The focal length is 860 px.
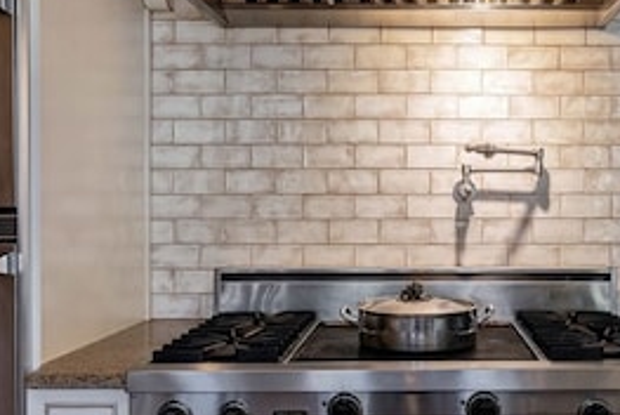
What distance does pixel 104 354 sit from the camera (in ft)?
6.94

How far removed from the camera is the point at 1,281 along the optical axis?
1.95m

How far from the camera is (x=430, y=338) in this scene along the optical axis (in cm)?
197

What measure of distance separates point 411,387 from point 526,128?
3.37 feet

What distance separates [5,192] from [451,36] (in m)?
1.29

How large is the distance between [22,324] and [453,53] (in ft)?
4.52

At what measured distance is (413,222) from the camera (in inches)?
101

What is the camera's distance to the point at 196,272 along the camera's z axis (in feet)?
8.71

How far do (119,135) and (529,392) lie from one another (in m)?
1.31

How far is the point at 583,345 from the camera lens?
1.91 m

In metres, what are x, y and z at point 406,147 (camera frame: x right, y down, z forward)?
(0.29, -0.18, 2.56)

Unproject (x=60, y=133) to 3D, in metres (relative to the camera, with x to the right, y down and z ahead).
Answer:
(-0.56, -0.17, 2.07)

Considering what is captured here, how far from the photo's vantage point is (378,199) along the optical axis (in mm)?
2577

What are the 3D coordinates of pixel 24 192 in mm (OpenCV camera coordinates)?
(-600, -33, 1955)

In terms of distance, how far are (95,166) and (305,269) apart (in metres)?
0.68

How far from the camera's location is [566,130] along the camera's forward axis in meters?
2.50

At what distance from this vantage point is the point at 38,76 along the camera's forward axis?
1.97m

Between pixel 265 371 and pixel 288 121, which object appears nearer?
pixel 265 371

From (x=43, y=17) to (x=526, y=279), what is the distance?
146 centimetres

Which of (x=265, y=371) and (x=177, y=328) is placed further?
(x=177, y=328)

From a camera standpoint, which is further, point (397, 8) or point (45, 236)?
point (397, 8)
